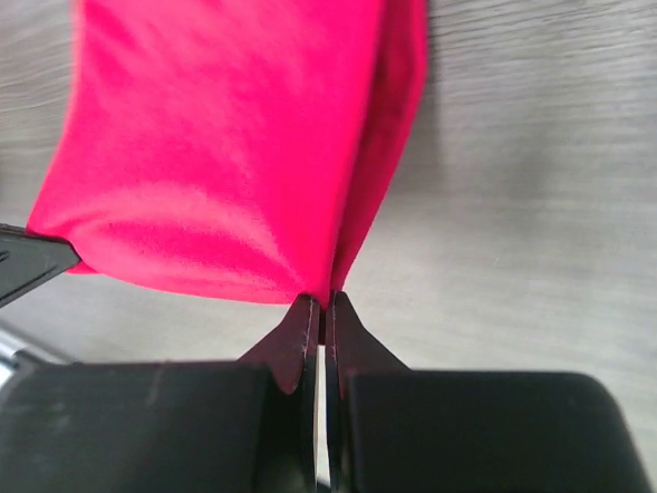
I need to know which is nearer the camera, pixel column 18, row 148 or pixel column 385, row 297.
Pixel column 385, row 297

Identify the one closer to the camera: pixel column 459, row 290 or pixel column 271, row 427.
Pixel column 271, row 427

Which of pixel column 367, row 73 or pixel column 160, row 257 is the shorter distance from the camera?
Pixel column 367, row 73

